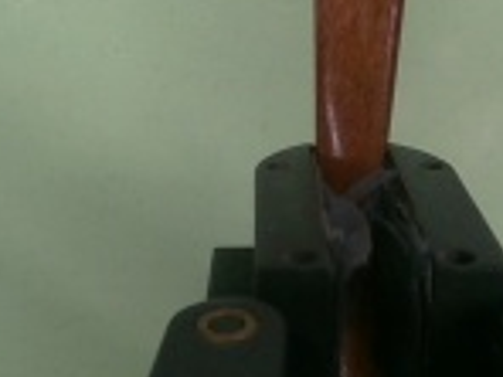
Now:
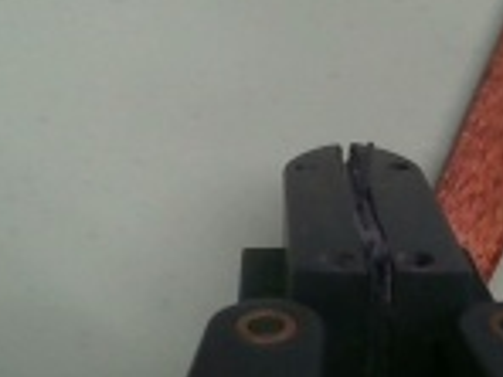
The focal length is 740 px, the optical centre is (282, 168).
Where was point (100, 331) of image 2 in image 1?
[228, 148]
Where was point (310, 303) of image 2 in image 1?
on the gripper
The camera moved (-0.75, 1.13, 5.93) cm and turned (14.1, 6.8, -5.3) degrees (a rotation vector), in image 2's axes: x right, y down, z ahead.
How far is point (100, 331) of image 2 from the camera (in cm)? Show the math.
In image 1: (228, 148)
Lens distortion: small
Without the rotation = (228, 148) rotated by (-14.1, -6.8, 5.3) degrees = (129, 324)
Shift in x = 129 − 100 = 29 px
Pixels from centre = 129 − 282 = -153 px
Depth = (focal length × move right − pixels from centre × move ahead) ÷ shift = (740 × (-0.75) − (-153) × 5.93) ÷ 29 = (-555 − (-907.29)) ÷ 29 = 352.29 ÷ 29 = 12.1 cm
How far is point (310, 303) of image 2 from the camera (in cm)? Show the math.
In image 1: it moves with the camera, so can't triangulate
Depth ≈ 7.6 cm
